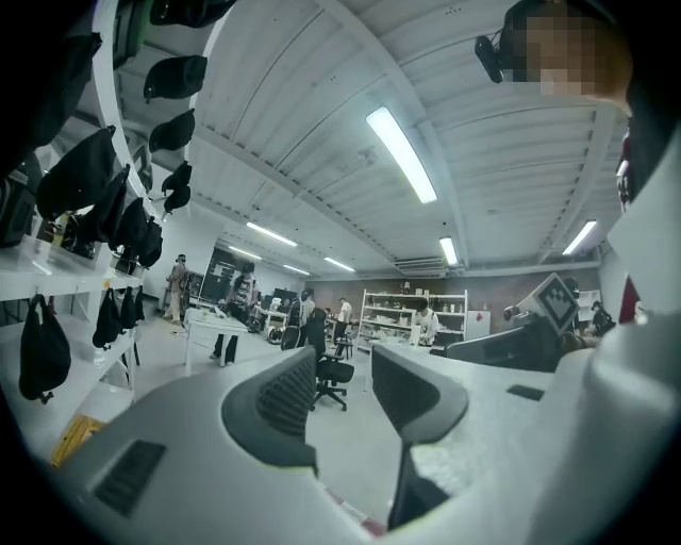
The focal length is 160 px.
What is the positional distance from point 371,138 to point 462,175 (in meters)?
1.17

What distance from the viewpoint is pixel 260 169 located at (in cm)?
183.5

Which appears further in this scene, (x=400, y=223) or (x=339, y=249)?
(x=339, y=249)

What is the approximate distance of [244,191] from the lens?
100.36 inches

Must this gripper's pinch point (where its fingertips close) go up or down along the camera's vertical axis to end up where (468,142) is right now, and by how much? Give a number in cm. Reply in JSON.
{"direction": "up", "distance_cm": 134.6}

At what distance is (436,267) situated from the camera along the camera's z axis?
3.91m

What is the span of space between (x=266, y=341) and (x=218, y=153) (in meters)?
4.06

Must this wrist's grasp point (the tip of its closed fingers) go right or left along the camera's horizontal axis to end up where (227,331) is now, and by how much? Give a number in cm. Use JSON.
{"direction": "left", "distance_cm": 117.8}

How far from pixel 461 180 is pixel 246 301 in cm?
337.2

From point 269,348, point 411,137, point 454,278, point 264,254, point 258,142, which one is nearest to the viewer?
point 411,137

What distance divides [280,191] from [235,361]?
290.0 cm

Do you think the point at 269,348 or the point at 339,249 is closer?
the point at 269,348

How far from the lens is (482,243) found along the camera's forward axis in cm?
271.5

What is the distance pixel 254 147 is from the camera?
5.396 ft

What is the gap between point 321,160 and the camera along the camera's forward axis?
181.0 centimetres

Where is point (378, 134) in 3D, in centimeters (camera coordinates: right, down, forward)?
(28.6, -109.2, 105.4)

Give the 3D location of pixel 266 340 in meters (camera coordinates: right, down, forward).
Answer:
(-1.974, 1.826, 3.746)

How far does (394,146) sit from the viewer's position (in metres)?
1.13

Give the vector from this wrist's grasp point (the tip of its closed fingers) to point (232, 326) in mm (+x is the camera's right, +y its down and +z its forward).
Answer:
(-1200, 559, 1379)

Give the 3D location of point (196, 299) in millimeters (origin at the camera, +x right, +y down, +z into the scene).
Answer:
(-3830, 783, 3314)

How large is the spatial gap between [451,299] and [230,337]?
4.70 metres

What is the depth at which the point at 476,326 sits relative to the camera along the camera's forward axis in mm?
2868

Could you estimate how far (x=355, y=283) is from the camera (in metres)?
5.46

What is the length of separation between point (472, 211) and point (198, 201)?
17.279ft

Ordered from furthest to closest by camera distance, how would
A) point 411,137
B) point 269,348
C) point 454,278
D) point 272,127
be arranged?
point 454,278
point 269,348
point 272,127
point 411,137

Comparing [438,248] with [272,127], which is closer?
[272,127]

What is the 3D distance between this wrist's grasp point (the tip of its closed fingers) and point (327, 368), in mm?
1813
